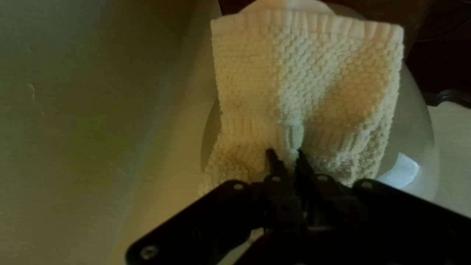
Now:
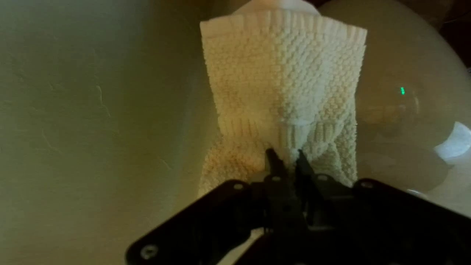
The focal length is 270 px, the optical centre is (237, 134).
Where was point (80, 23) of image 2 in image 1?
[9, 15]
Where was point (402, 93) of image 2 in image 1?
hidden
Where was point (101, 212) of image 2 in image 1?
[25, 220]
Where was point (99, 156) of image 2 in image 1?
[27, 159]
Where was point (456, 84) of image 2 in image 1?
[407, 110]
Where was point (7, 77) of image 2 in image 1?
out of view
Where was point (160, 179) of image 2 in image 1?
[111, 186]
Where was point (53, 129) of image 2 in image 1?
out of view
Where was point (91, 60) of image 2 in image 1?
[23, 56]
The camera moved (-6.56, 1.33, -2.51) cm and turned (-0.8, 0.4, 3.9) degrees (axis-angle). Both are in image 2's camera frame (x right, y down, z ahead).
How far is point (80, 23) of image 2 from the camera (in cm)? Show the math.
In image 1: (9, 15)
Lens distortion: small
With the camera's turn undone = (9, 15) rotated by (0.8, -0.4, -3.9) degrees = (-3, 26)
Parallax in x = -3 - 80 = -83 px
Pixels from centre = -3 - 237 = -240 px
Depth = (focal length · move right - pixels from centre · move ahead) / parallax = (270 · (-6.56) - (-240) · (-2.51)) / (-83) = (-1771.2 - 602.4) / (-83) = -2373.6 / (-83) = 28.6 cm
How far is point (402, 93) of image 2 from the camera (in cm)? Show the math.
In image 1: hidden, so can't triangulate
Depth ≈ 25.1 cm
